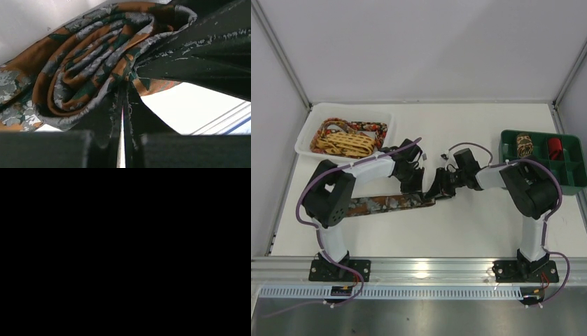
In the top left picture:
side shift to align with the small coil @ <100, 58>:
Left by 0.011 meters.
